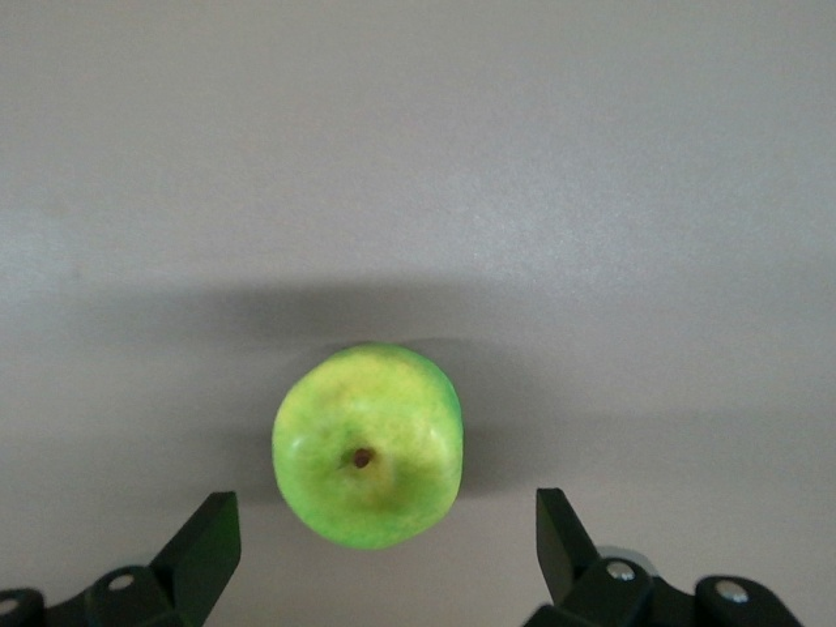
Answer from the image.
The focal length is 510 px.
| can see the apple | Yes. |
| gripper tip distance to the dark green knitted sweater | Not found. |
